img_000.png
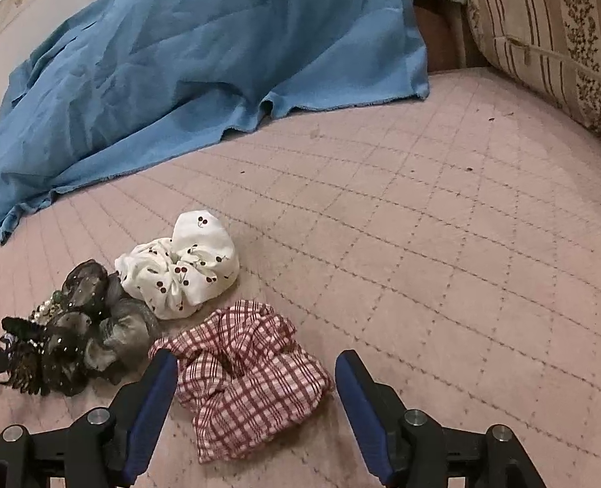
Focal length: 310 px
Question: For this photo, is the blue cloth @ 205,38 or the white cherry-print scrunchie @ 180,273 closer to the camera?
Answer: The white cherry-print scrunchie.

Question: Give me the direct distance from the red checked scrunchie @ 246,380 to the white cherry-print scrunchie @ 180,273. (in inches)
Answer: 3.3 inches.

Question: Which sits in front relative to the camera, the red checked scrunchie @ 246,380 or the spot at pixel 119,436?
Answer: The spot at pixel 119,436.

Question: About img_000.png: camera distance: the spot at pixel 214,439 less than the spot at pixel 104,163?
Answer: Yes.

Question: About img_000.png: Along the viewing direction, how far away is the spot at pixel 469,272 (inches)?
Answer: 6.6 inches.

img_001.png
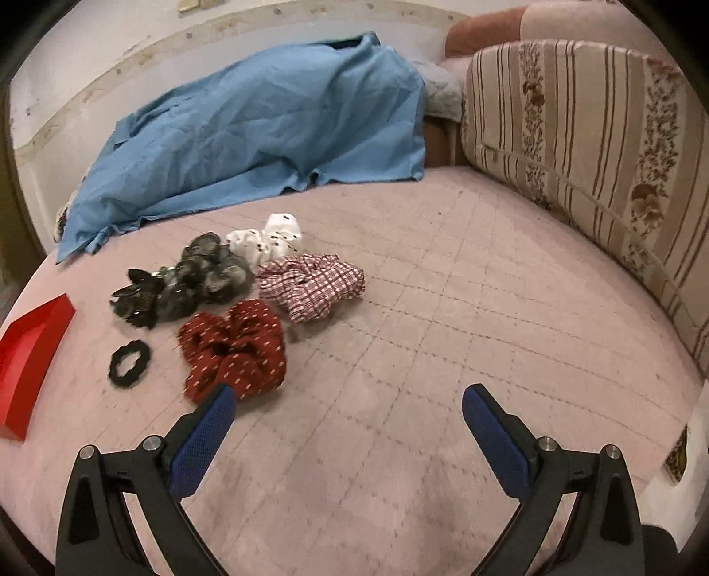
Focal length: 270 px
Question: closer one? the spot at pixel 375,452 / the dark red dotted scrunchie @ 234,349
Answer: The spot at pixel 375,452.

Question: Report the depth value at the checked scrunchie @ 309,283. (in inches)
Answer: 7.9 inches.

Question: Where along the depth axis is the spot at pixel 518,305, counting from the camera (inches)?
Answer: 8.3 inches.

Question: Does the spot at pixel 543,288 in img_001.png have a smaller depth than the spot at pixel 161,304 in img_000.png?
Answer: No.

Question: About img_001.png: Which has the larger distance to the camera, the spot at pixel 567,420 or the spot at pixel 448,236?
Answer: The spot at pixel 448,236.

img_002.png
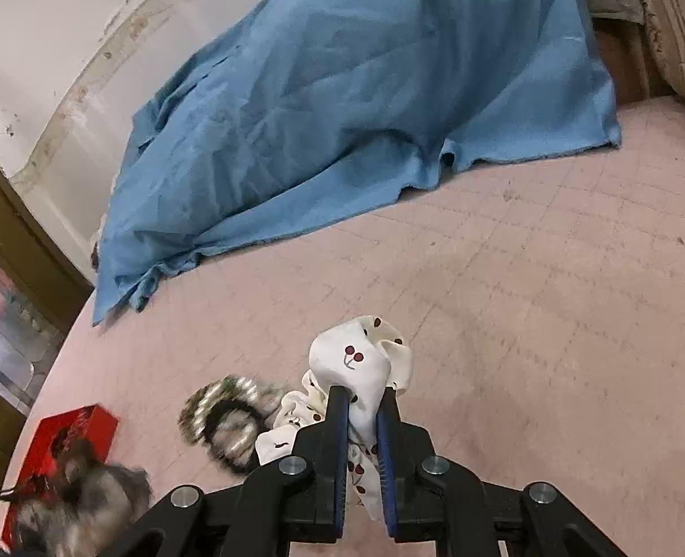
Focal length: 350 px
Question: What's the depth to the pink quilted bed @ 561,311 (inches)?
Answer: 7.4 inches.

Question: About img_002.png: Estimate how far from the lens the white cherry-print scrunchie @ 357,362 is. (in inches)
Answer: 4.4 inches.

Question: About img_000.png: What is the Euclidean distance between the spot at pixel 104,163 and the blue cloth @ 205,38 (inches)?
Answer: 10.0 inches.

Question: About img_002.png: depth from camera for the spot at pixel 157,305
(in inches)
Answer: 20.5 inches.

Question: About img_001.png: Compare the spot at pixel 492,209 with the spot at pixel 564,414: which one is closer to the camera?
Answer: The spot at pixel 564,414.

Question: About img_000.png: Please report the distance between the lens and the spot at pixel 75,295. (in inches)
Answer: 6.6 inches.

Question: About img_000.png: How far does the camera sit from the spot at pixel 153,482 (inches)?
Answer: 4.5 inches.

